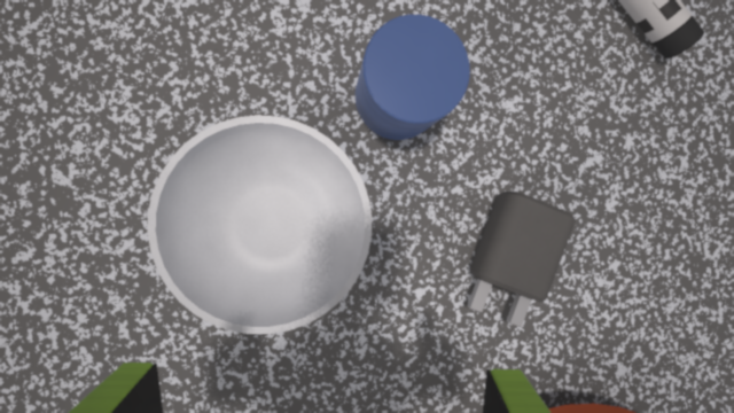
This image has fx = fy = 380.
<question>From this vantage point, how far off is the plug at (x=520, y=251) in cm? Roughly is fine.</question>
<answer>about 18 centimeters</answer>
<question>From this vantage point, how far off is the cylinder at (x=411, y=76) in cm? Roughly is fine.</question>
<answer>about 15 centimeters</answer>
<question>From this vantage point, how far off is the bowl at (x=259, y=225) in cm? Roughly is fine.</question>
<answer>about 18 centimeters</answer>
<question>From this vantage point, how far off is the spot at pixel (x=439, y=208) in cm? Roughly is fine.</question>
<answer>about 20 centimeters</answer>
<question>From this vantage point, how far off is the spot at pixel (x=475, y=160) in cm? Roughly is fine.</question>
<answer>about 20 centimeters</answer>
